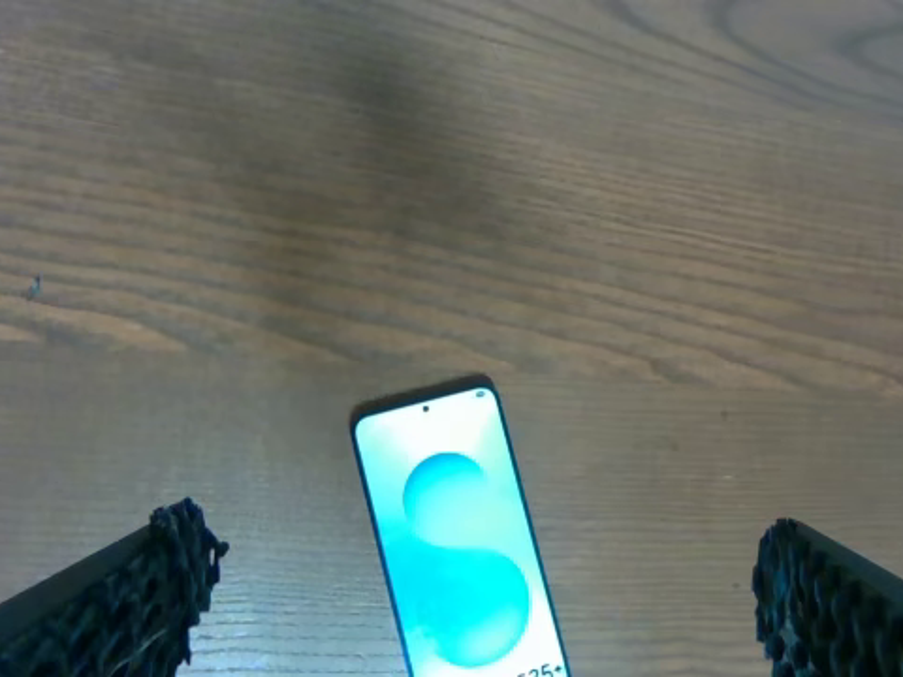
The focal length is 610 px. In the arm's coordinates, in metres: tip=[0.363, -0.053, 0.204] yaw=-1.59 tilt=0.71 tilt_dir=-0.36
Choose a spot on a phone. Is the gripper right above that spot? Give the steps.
Phone: pixel (469, 593)
Going straight down, the gripper lands at: (360, 492)
Offset right in the picture: about 0.053 m
Offset up in the picture: about -0.047 m
Picture right, in the arm's axes = (cos(yaw), sin(yaw)) = (cos(-1.59), sin(-1.59)) = (-0.019, -1.000)
Picture up, in the arm's axes = (-sin(yaw), cos(yaw)) = (1.000, -0.019)
Move = offset right * picture right + offset up * picture up = 0.053 * (-0.019, -1.000) + (-0.047) * (1.000, -0.019) = (-0.048, -0.052) m
Target = tip + move = (0.363, -0.053) + (-0.048, -0.052) = (0.315, -0.105) m
Distance to move = sqrt((-0.048)^2 + (-0.052)^2) = 0.071 m
Lined up (within 0.02 m)? 0.071 >= 0.02, so no
